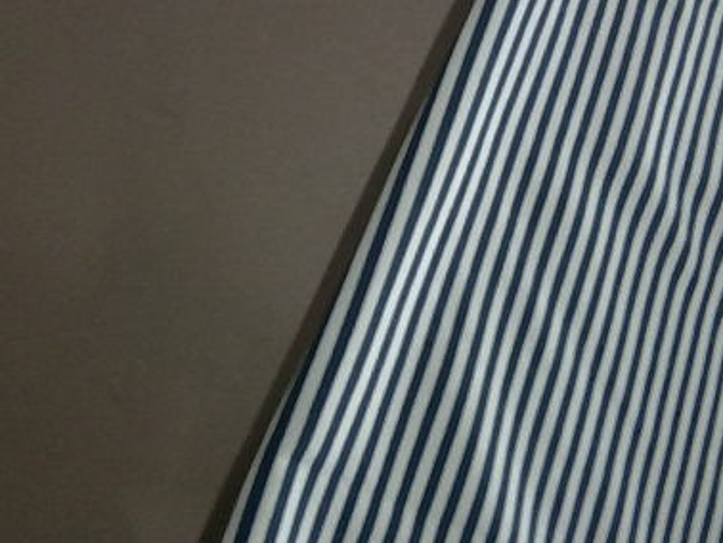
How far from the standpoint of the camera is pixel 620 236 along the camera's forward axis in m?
0.264

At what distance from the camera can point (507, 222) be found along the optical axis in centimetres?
24.5

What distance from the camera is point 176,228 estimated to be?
207mm

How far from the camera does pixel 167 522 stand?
196mm

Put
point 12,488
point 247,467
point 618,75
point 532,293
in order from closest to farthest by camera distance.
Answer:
1. point 12,488
2. point 247,467
3. point 532,293
4. point 618,75

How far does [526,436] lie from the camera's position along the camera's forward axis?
0.238m

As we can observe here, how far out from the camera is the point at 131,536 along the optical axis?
192 mm

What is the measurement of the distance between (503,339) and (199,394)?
0.084 meters

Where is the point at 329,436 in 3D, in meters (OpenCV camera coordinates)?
(-0.008, 0.040, 0.213)

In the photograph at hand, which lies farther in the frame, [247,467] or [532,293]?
[532,293]

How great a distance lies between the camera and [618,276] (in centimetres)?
26.1

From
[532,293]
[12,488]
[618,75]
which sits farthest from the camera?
[618,75]

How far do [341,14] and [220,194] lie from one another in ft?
0.192

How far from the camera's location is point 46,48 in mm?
198

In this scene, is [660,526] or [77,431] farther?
[660,526]

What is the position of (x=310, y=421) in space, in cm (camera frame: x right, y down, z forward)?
(-1.2, 3.6, 21.2)

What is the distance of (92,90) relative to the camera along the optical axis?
20.2 centimetres

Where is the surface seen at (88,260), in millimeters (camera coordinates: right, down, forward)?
(-60, -2, 197)

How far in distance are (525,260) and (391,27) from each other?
73mm

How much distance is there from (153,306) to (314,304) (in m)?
0.039

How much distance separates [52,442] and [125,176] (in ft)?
0.200

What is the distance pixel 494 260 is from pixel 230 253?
7.3 cm

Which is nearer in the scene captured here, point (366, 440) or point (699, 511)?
point (366, 440)
